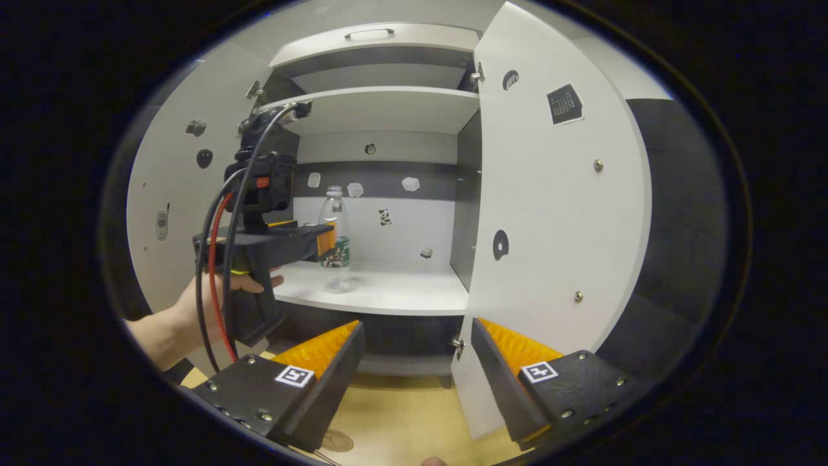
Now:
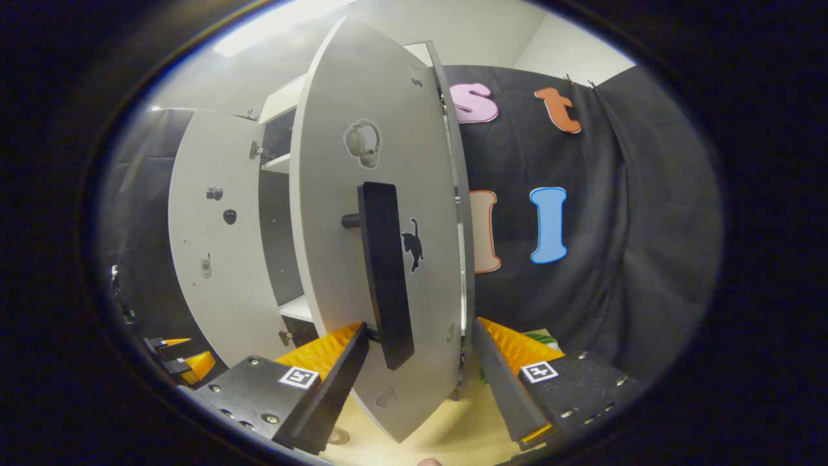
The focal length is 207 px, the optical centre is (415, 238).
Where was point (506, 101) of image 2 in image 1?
hidden
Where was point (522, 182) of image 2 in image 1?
hidden
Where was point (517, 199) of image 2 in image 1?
hidden
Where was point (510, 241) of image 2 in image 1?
hidden
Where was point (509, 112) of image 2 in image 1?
hidden
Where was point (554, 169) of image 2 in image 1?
hidden
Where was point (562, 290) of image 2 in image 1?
hidden
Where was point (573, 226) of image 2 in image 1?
hidden
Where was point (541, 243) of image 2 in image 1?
hidden
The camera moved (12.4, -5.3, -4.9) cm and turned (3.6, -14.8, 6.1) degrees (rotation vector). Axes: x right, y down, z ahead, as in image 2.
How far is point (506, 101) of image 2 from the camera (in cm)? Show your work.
Match in image 1: hidden, so can't triangulate
Estimated depth ~ 55.0 cm
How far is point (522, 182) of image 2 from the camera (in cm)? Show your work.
Match in image 1: hidden, so can't triangulate
Estimated depth ~ 59.2 cm
